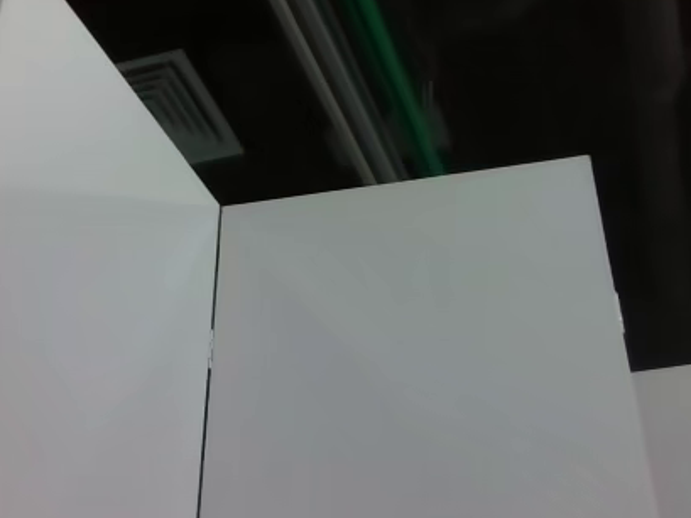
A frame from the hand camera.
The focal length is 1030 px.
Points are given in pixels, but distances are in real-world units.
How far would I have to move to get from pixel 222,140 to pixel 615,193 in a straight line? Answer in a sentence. That's roughly 1.946 m.
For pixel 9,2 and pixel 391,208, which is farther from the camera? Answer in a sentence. Pixel 391,208 is further away.
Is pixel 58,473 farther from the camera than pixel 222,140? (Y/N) N
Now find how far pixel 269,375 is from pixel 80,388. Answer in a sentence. It comes to 0.282 m.
